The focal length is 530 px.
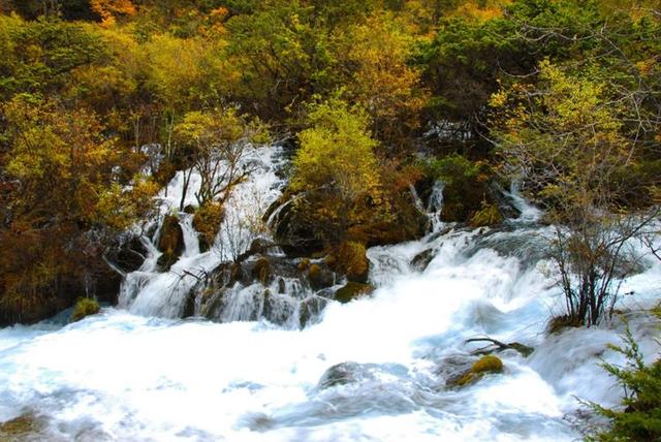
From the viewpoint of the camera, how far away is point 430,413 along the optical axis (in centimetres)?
890

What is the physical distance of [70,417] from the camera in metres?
9.02

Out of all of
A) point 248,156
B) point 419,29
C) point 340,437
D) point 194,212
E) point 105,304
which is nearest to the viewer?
point 340,437

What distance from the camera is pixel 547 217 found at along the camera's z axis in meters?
10.5

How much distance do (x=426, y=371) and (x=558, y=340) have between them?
262cm

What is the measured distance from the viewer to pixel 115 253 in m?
17.1

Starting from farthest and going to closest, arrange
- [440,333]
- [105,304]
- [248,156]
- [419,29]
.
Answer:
1. [419,29]
2. [248,156]
3. [105,304]
4. [440,333]

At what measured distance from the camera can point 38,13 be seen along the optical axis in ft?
120

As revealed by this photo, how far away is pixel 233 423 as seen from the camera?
8.92m

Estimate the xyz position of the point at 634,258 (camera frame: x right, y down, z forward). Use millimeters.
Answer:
(6887, 854, 12023)

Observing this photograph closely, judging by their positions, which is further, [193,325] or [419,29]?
[419,29]

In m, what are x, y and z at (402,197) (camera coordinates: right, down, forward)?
(2.50, -0.81, 18.48)

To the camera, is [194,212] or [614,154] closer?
[614,154]

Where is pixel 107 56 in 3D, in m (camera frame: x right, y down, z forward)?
(-10.88, -8.05, 25.95)

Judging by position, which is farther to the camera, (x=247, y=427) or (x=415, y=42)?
(x=415, y=42)

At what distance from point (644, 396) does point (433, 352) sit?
7.32 meters

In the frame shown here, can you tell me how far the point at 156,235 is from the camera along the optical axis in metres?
18.2

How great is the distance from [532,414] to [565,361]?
59.5 inches

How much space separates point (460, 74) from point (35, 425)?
17595 millimetres

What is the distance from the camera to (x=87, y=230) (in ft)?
54.9

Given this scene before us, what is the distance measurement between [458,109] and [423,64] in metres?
2.28

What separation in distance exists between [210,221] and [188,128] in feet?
12.1

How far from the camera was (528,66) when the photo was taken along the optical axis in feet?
64.6
